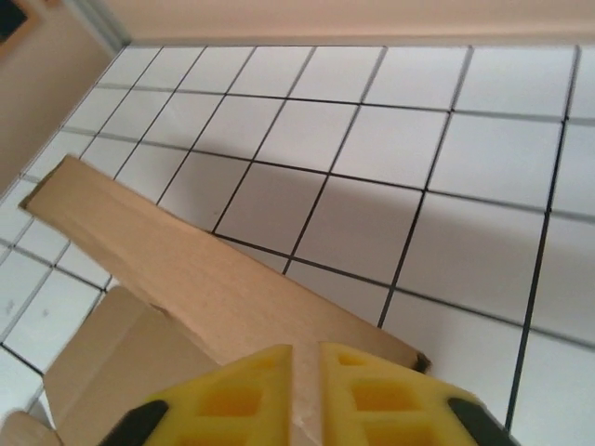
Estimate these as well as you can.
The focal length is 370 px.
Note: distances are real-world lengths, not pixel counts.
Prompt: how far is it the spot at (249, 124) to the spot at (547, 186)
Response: ~33 cm

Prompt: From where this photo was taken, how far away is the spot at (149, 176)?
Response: ~48 cm

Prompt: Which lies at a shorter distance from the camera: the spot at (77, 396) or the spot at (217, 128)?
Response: the spot at (77, 396)

